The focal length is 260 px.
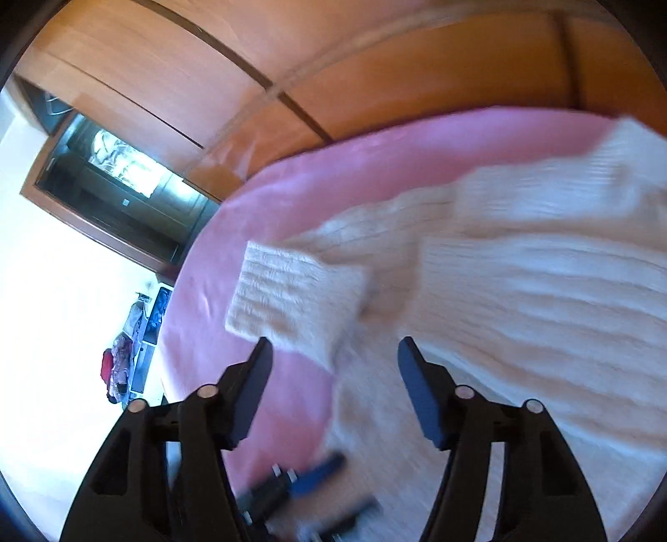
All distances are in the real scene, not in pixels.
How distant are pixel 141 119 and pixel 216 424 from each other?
2.074 ft

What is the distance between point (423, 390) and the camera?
0.08 metres

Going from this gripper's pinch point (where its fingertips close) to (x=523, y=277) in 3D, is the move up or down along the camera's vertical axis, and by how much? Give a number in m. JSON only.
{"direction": "up", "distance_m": 0.035}

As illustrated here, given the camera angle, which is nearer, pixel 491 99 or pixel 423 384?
pixel 423 384

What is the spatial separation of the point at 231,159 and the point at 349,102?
318 millimetres

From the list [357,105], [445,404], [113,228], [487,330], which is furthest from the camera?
[113,228]

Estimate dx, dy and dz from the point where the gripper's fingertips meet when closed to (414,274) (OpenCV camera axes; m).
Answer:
(0.062, -0.038, 0.059)

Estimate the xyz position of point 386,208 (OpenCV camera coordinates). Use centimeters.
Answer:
(5.0, -6.2, 22.6)

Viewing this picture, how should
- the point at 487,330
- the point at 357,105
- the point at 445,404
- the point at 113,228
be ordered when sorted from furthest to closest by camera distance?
the point at 113,228 → the point at 357,105 → the point at 487,330 → the point at 445,404

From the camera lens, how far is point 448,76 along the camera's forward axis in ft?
0.57

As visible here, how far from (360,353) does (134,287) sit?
9.026 feet

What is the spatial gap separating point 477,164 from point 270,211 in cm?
29.2

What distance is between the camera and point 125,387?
1.55m

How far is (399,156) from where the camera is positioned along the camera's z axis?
0.24m

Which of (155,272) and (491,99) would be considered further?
(155,272)

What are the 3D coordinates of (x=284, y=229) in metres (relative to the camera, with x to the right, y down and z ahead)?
(-0.061, -0.061, 0.327)

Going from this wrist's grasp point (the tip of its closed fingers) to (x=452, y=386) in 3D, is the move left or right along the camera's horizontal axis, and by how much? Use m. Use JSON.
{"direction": "right", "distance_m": 0.039}

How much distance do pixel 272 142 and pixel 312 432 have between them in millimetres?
420

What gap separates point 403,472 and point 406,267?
14.8 cm

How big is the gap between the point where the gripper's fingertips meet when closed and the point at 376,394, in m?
0.06

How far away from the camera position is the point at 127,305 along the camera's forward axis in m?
2.01

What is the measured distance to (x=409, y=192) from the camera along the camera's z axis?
0.701 feet

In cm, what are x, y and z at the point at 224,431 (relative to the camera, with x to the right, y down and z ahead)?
(-3.2, 4.6, 6.1)

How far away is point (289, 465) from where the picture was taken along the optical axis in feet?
0.54

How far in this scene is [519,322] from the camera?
0.12m

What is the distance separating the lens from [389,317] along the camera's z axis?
0.595ft

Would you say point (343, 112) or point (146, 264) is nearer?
point (343, 112)
